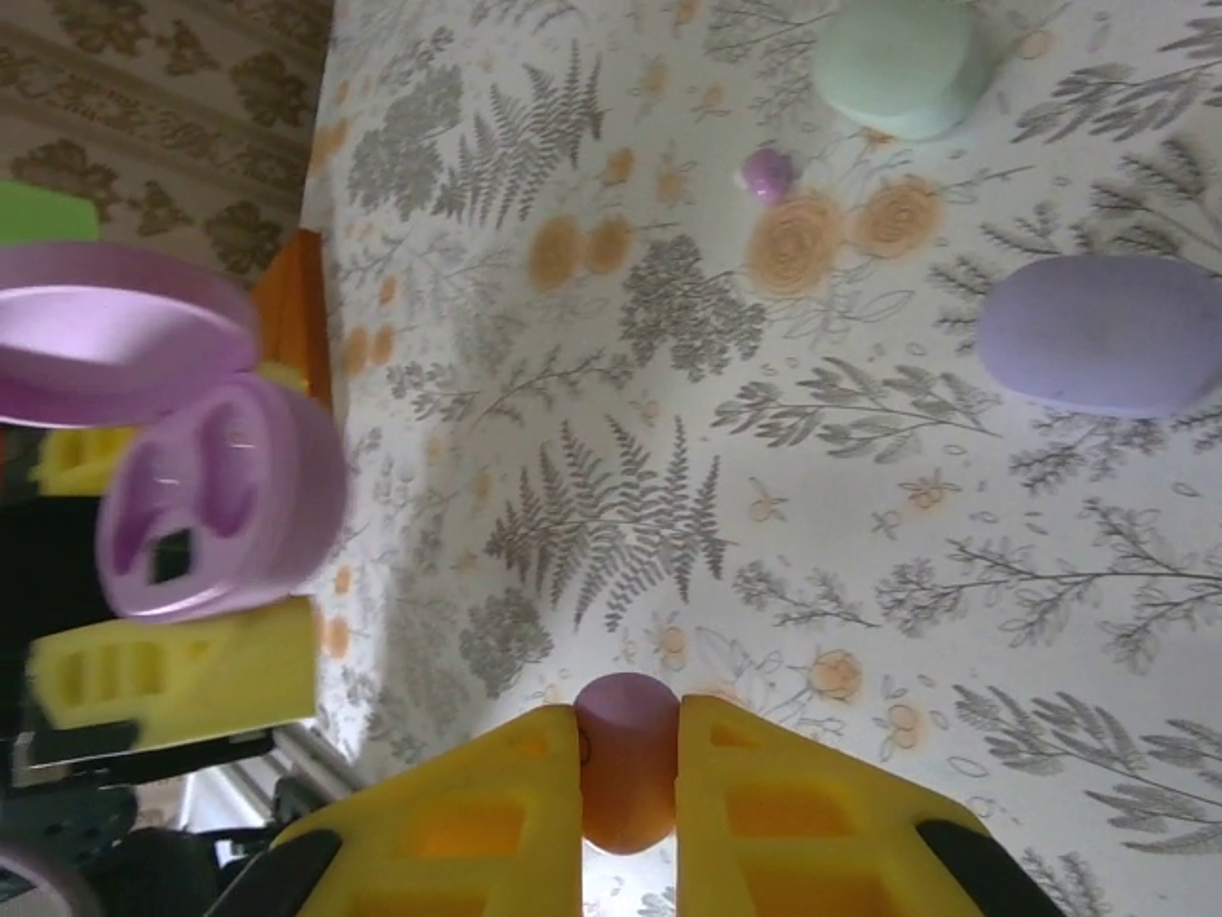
<question>teleop here, will the loose lilac earbud fit between the pads at 0.009 m open? Yes or no?</question>
<answer>No.</answer>
<question>The flowered table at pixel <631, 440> — depth? Tell me briefly.</question>
<answer>Estimated at 0.340 m.</answer>
<question>Seen from the camera, which is farther off, the closed lilac case at pixel <1108, 335> or the closed green case at pixel <898, 58>? Tell me briefly.</question>
<answer>Probably the closed green case.</answer>
